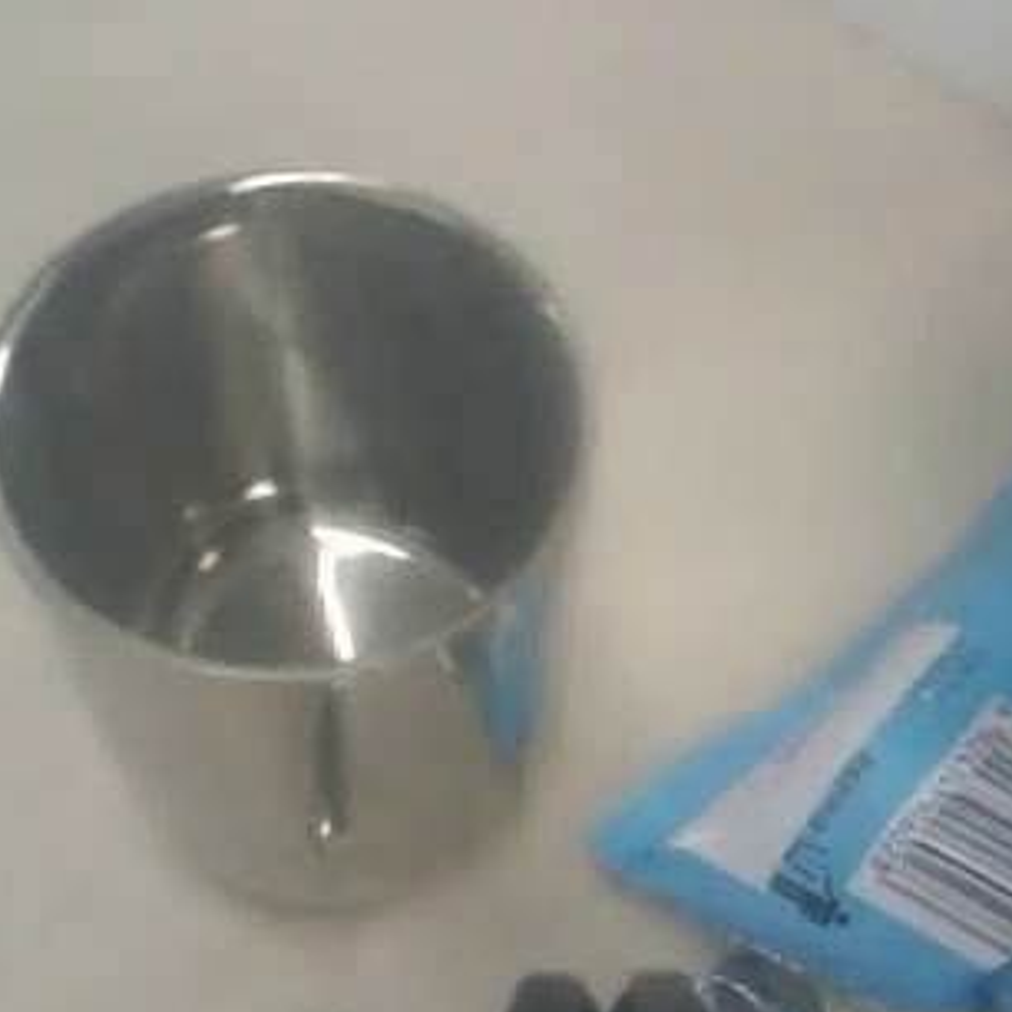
Query: Quick check: the cup near (292, 534) wider than 0.03 m? (Y/N)
Result: Y.
